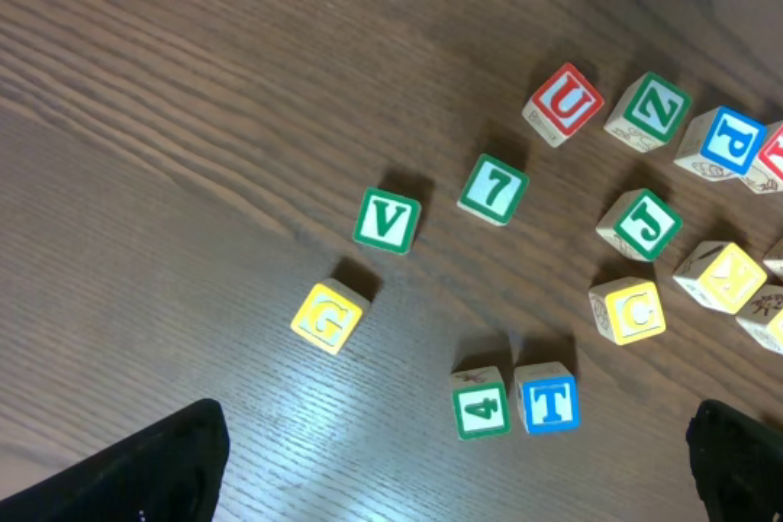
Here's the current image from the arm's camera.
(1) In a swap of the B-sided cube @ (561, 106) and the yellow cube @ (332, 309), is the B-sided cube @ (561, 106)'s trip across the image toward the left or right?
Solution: left
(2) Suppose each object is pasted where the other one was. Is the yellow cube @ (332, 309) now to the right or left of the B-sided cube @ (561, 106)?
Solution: right
